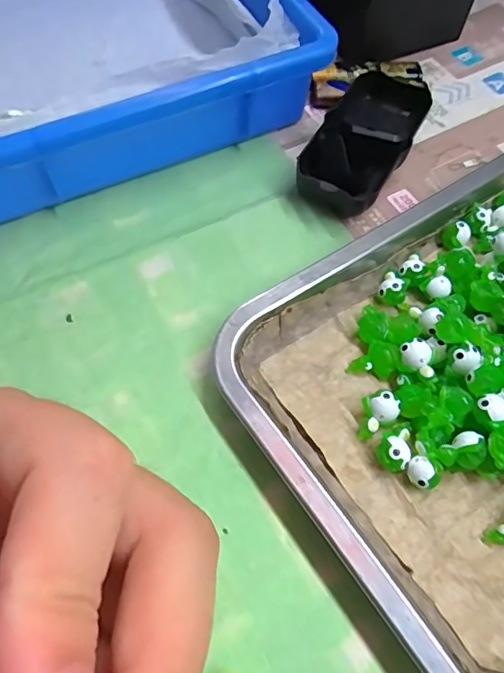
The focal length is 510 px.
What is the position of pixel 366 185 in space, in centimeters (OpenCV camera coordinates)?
(6.6, -8.7, 29.6)

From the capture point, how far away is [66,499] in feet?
0.268

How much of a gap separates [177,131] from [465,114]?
0.205 meters

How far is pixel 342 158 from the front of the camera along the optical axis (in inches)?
11.39

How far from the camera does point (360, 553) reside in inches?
7.90

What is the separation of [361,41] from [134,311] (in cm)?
24.9

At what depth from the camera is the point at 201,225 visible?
30.0cm

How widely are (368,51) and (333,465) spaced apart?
0.293 m

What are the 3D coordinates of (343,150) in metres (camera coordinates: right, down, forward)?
(0.052, -0.105, 0.289)

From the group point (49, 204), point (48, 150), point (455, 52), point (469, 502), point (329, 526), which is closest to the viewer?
point (329, 526)

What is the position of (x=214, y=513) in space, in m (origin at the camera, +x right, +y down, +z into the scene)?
(-0.016, 0.077, 0.225)

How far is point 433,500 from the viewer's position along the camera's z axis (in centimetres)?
22.9

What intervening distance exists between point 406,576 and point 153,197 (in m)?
0.244

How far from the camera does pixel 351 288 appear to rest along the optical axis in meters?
0.277

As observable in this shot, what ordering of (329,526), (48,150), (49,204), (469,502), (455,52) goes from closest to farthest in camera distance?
(329,526), (469,502), (48,150), (49,204), (455,52)

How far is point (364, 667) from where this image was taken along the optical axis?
0.202 meters

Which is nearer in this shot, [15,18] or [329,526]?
[329,526]

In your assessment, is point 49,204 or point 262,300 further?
point 49,204

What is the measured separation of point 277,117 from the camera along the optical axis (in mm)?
329

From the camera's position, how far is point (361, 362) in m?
0.255

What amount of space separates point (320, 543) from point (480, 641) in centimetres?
7.2

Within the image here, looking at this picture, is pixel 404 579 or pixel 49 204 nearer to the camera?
pixel 404 579

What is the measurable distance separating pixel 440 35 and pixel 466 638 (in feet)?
1.289
